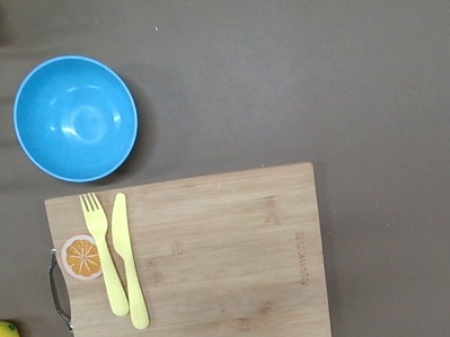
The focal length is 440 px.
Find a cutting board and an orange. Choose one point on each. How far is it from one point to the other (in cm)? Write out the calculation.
Cutting board: at (229, 251), depth ≈ 54.2 cm
Orange: at (81, 259), depth ≈ 53.7 cm
Gap across the image ≈ 18.2 cm
Depth gap = 54.2 - 53.7 = 0.5 cm
Total distance = √(gap across the image² + depth gap²) = √(18.2² + 0.5²) = 18.2 cm
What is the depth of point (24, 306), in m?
0.564
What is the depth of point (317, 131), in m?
0.533
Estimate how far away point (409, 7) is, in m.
0.511
